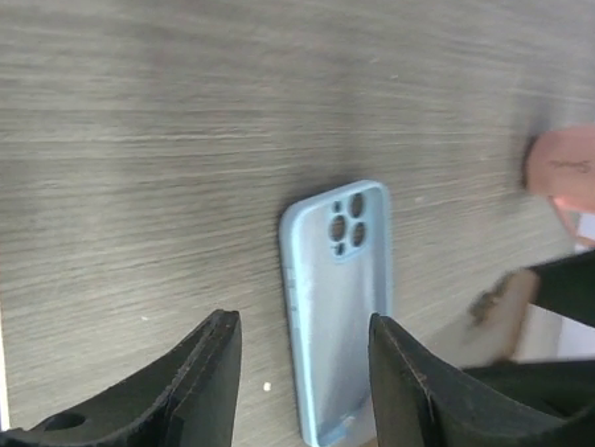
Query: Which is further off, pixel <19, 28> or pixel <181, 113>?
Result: Pixel <181, 113> is further away.
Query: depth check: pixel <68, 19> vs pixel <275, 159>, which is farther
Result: My answer is pixel <275, 159>.
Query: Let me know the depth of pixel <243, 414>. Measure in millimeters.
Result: 286 millimeters.
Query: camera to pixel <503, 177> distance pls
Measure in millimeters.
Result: The depth is 463 millimeters.
